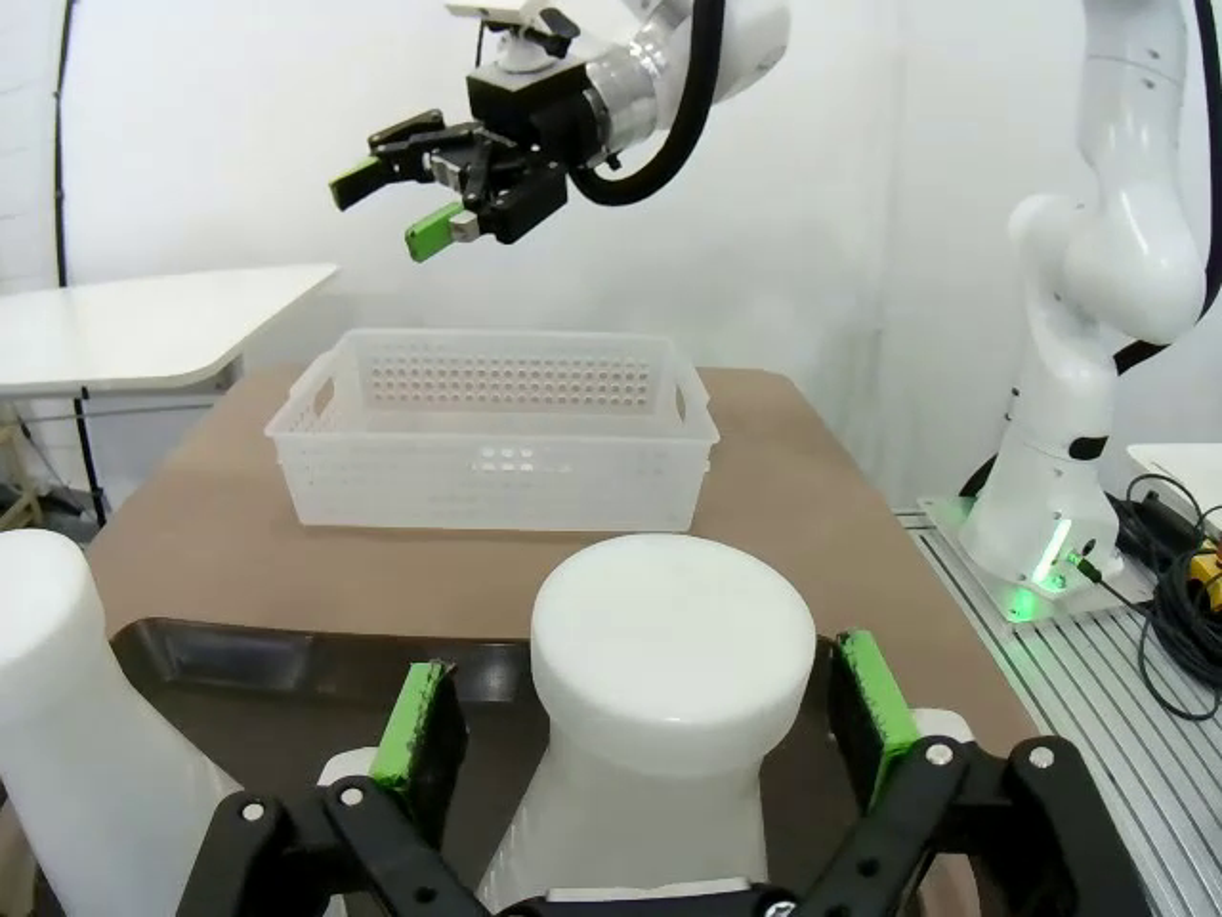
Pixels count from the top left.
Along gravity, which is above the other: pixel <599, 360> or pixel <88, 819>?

pixel <88, 819>

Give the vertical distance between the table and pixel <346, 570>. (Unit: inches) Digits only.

0.0

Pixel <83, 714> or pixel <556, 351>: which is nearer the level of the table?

pixel <556, 351>

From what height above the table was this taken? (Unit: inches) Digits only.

10.1

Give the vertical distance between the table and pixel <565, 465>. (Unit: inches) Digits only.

2.2

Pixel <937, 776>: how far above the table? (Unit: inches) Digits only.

6.8

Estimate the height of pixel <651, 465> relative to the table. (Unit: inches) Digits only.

2.2

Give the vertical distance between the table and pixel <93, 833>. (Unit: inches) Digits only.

4.6

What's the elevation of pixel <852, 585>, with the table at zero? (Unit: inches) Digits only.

0.0

